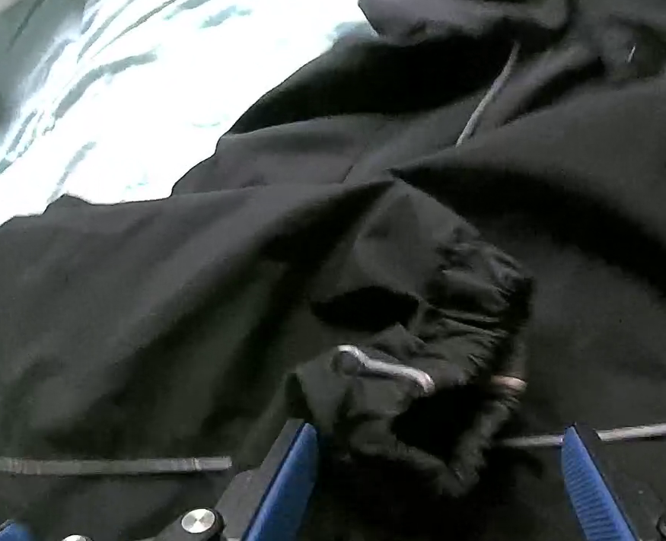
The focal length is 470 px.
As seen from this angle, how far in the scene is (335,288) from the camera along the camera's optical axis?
0.562ft

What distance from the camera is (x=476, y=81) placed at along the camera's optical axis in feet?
0.606

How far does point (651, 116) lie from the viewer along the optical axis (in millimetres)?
121

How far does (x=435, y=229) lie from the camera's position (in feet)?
0.470

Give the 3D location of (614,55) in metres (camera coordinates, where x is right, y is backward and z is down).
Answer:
(0.107, -0.150, -0.090)

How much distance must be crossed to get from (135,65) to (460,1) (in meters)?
0.386

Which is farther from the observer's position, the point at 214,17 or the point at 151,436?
the point at 214,17

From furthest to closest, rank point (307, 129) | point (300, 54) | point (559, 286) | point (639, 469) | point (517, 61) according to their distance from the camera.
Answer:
point (300, 54) > point (307, 129) > point (517, 61) > point (559, 286) > point (639, 469)

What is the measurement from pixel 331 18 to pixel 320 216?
20.1 centimetres

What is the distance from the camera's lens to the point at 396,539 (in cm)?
13.7

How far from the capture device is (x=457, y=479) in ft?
0.394

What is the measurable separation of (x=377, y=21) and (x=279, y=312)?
140 millimetres

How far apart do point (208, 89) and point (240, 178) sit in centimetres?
16.9

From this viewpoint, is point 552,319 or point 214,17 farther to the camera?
point 214,17

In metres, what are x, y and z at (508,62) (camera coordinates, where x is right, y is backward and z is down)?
(0.069, -0.173, -0.089)

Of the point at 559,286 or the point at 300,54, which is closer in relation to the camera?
the point at 559,286

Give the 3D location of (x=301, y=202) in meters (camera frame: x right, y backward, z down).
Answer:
(-0.013, -0.176, -0.026)

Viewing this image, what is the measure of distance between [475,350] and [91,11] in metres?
0.712

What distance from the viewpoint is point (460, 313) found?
5.12 inches

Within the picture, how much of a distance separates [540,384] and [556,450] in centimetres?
2.2

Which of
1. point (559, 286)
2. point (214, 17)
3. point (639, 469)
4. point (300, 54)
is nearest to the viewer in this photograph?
point (639, 469)

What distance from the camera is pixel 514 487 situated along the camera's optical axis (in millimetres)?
131

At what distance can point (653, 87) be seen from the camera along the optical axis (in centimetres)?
12.5
